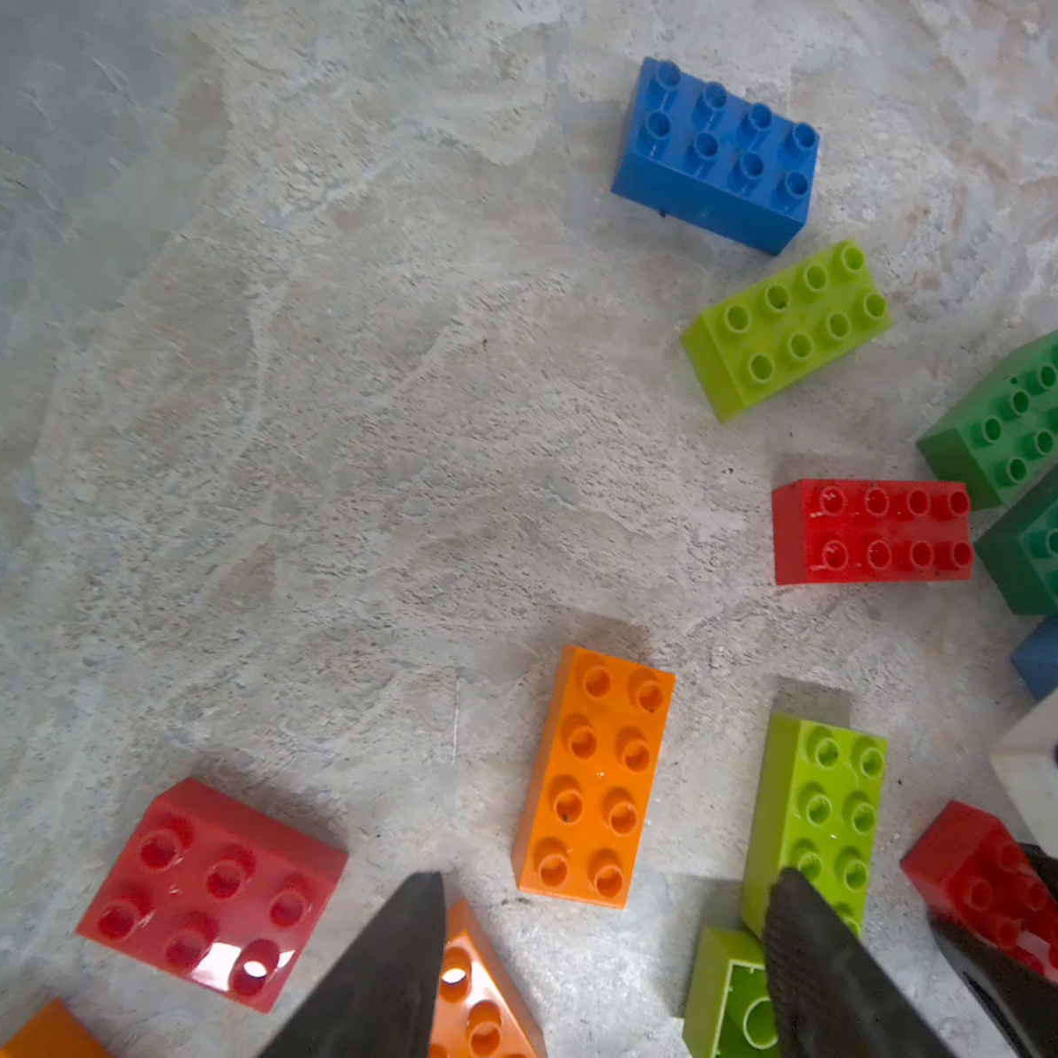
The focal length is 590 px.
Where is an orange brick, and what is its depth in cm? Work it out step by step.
Location: (593, 778)
Edges: (535, 766), (650, 791)
Span in pixels = sqrt((650 - 535)^2 + (791 - 766)^2) = 118 px
Real span ≈ 3.3 cm
Distance from the camera = focal length * real span / span in pixels = 590 * 3.3 / 118 = 16.5 cm
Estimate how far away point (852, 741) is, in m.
0.181
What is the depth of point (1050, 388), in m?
0.205
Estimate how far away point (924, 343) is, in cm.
22.2
